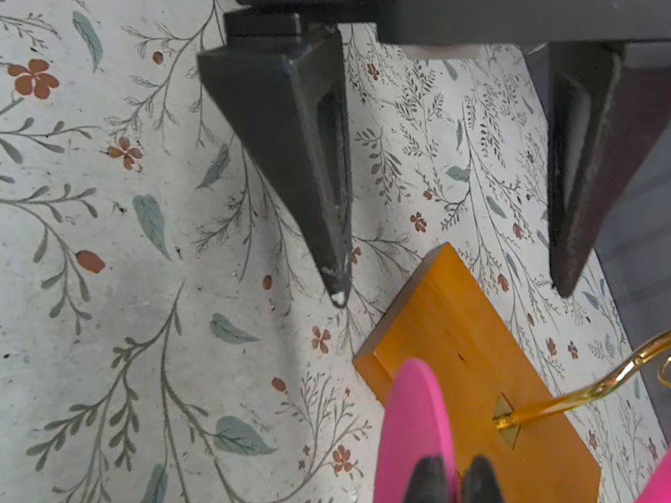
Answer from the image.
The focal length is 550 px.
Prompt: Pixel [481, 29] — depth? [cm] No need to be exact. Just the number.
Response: 10

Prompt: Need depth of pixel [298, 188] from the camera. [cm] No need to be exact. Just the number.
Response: 14

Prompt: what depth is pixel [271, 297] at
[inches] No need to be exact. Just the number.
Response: 12

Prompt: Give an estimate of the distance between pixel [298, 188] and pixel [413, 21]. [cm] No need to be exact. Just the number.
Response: 5

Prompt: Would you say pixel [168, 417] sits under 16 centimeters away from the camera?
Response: No.

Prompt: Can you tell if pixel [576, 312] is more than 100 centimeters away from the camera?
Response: No.

